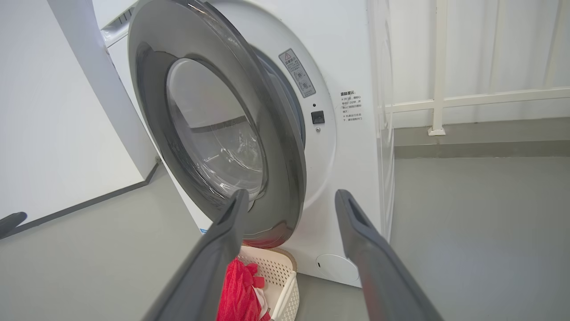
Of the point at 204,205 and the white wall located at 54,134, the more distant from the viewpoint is the white wall located at 54,134.
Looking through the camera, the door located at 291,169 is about 28 centimeters away.
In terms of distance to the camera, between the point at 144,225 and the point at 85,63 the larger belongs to the point at 85,63.
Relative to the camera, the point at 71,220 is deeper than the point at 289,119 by 120 centimeters.
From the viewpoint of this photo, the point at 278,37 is 35 centimeters away.
